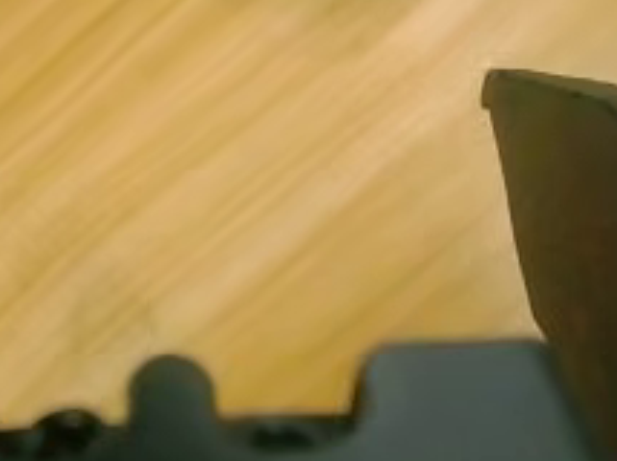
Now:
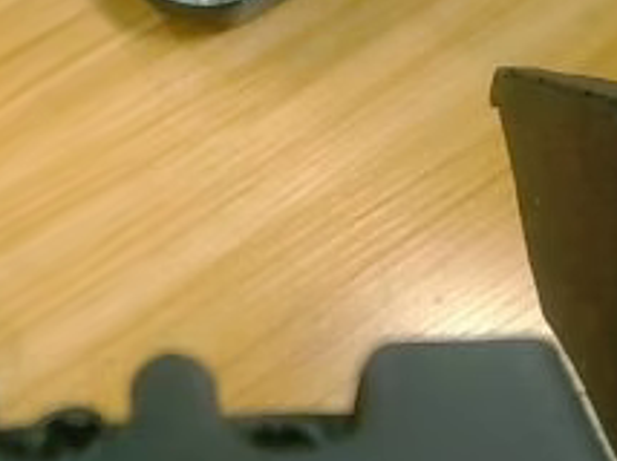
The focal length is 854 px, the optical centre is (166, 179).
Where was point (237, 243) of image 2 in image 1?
[361, 187]
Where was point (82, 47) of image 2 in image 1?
[169, 0]
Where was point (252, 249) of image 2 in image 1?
[377, 191]
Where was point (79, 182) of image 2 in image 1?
[188, 144]
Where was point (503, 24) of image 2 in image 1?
out of view
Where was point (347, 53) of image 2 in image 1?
out of view
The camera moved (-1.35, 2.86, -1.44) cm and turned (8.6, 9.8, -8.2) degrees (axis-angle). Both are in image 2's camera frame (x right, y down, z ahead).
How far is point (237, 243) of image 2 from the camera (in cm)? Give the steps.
In image 1: (361, 187)
Lens distortion: small
Without the rotation = (361, 187) rotated by (-8.6, -9.8, 8.2) degrees = (201, 332)
Parallax in y = 332 − 243 = 89 px
Pixels from centre = 332 − 179 = 153 px
Depth = (focal length × move down − pixels from centre × move ahead) ÷ parallax = (854 × 2.86 − 153 × (-1.44)) ÷ 89 = (2442.44 − (-220.32)) ÷ 89 = 2662.76 ÷ 89 = 29.9 cm
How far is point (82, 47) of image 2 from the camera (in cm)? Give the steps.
In image 1: (169, 0)
Lens distortion: small
Without the rotation = (169, 0) rotated by (-8.6, -9.8, 8.2) degrees = (40, 121)
Parallax in y = 121 − 47 = 74 px
Pixels from centre = 121 − 179 = -58 px
Depth = (focal length × move down − pixels from centre × move ahead) ÷ parallax = (854 × 2.86 − (-58) × (-1.44)) ÷ 74 = (2442.44 − 83.52) ÷ 74 = 2358.92 ÷ 74 = 31.9 cm
